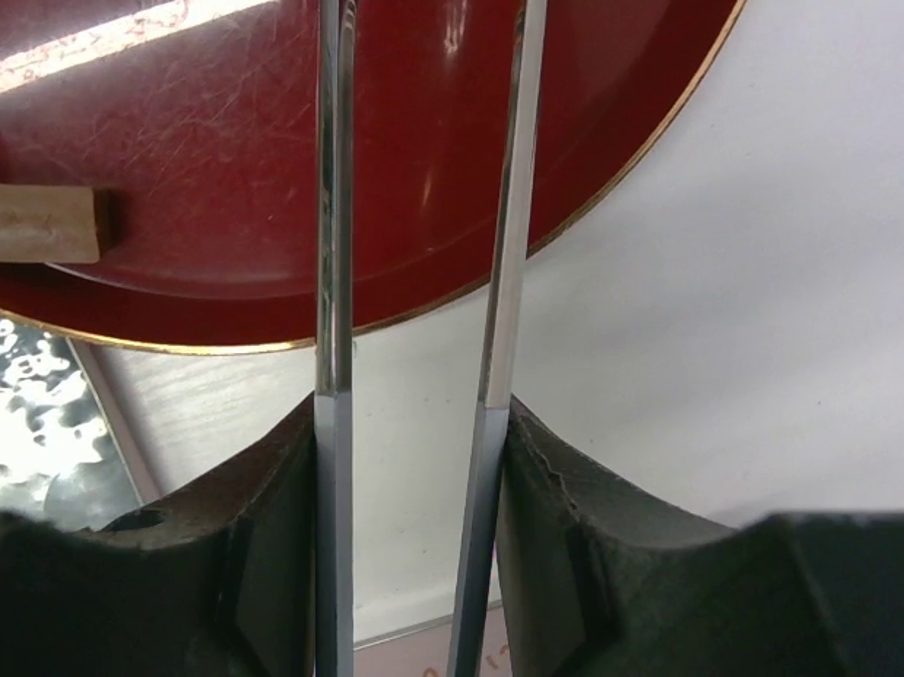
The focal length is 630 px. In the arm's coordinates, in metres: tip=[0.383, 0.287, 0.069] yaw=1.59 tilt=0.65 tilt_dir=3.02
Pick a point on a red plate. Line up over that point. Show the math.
Red plate: at (121, 85)
Spot straight below the gripper: (393, 337)
Gap right in the image ~ -0.077 m
Gap up in the image ~ 0.077 m
Image right, in the arm's axes = (cos(yaw), sin(yaw)) = (cos(1.59), sin(1.59)) = (-0.019, 1.000)
Image up, in the arm's axes = (-sin(yaw), cos(yaw)) = (-1.000, -0.019)
Move = gap right * image right + gap up * image up = -0.077 * (-0.019, 1.000) + 0.077 * (-1.000, -0.019) = (-0.076, -0.078) m
Target = tip + move = (0.383, 0.287) + (-0.076, -0.078) = (0.307, 0.209) m
Distance to move = sqrt((-0.076)**2 + (-0.078)**2) = 0.109 m
Lined up before the move (within 0.02 m)? 0.109 >= 0.02, so no
